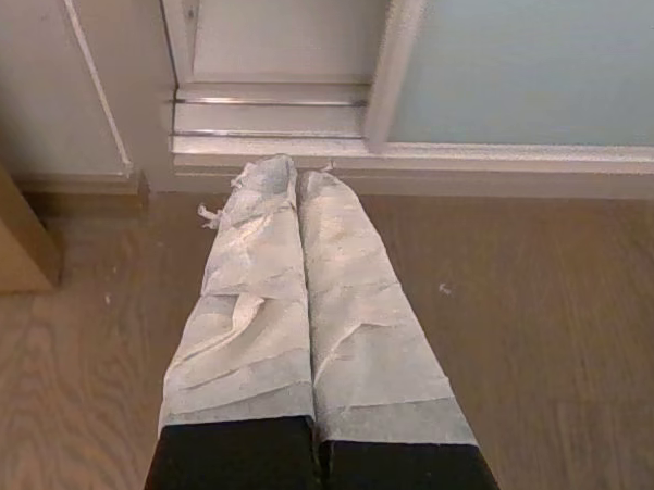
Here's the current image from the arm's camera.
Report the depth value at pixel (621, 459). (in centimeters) approximately 72.8 cm
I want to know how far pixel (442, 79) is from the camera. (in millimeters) approximately 651 mm
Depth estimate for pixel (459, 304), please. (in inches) approximately 30.4 in
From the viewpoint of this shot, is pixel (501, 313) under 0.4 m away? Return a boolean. false
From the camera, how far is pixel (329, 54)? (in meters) approximately 0.795 m
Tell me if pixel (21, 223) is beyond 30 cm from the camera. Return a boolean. true
